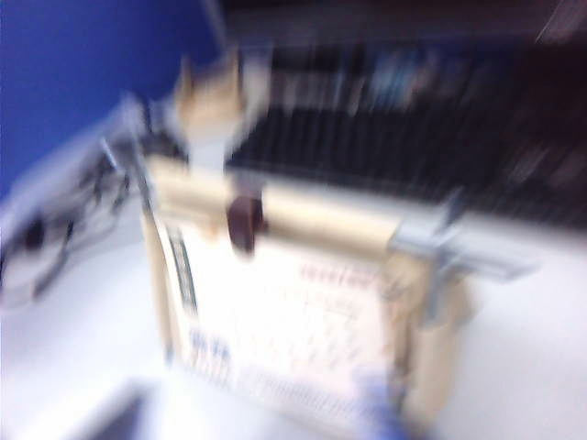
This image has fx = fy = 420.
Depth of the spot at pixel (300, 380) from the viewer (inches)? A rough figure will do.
10 inches
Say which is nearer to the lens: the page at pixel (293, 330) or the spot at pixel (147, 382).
the page at pixel (293, 330)
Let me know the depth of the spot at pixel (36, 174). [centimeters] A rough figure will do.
56 centimeters
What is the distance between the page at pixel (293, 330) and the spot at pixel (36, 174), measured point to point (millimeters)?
491 millimeters
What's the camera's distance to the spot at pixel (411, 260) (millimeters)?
191 millimeters
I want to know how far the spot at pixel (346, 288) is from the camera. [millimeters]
204 millimeters
